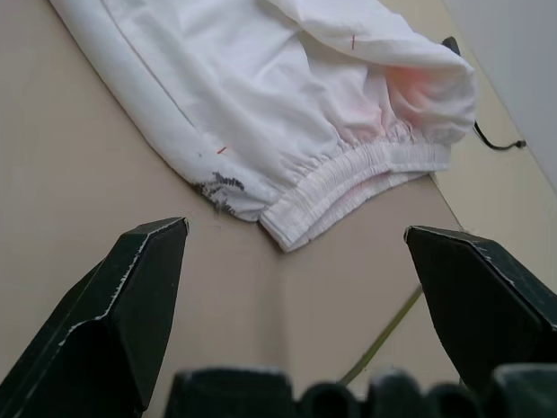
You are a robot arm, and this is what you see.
> Along the viewing direction, how far away is the surface at (405, 112)?
About 29.6cm
> Along the viewing direction, how far away is the surface at (413, 159)?
About 29.9cm
> Along the viewing direction, how far away is the surface at (391, 90)?
About 29.4cm
> Along the viewing direction, how far away is the surface at (124, 17)?
About 18.5cm
> Along the viewing direction, how far away is the surface at (267, 356)?
About 17.5cm
> Along the viewing direction, how far away is the surface at (144, 82)?
About 18.3cm
> Is the surface at (89, 85) nearer than 10cm to the camera or not? Write 1 for yes and 0 for no.
0
